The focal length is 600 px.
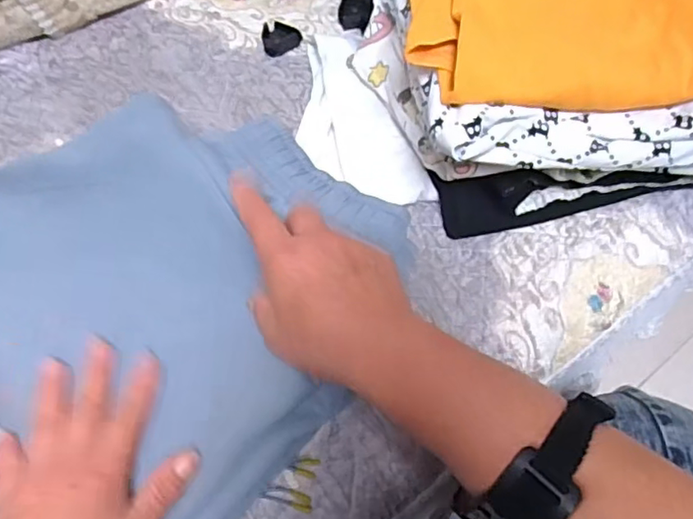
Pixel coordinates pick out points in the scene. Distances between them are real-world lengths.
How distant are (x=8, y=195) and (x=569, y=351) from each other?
44.0 centimetres

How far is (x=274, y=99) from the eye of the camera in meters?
0.577

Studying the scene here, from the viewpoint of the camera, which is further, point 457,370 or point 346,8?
point 346,8

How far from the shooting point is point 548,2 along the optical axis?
0.431m

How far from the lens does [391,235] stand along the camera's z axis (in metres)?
0.436

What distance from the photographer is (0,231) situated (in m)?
0.463

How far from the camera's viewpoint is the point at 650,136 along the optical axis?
40.6 cm

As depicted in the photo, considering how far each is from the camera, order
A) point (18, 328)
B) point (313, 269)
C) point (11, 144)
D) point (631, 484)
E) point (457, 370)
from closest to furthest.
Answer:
point (631, 484) → point (457, 370) → point (313, 269) → point (18, 328) → point (11, 144)

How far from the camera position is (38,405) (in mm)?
423

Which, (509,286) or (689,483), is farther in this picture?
(509,286)

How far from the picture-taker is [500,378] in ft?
1.025

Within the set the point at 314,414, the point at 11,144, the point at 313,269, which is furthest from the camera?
the point at 11,144

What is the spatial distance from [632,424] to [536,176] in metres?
0.203

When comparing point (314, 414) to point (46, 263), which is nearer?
point (314, 414)

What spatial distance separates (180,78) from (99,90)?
77 millimetres

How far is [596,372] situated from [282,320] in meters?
0.310

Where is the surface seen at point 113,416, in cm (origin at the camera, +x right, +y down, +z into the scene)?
(-14.9, 10.2, 40.8)

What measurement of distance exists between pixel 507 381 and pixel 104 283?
11.49 inches

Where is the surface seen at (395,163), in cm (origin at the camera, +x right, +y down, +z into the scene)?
(4.4, -8.5, 51.7)

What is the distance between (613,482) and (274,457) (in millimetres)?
210

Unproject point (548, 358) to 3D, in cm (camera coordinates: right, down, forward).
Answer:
(15.7, 7.6, 44.9)

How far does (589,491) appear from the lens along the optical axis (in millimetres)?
277

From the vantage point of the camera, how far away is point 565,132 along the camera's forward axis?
413mm
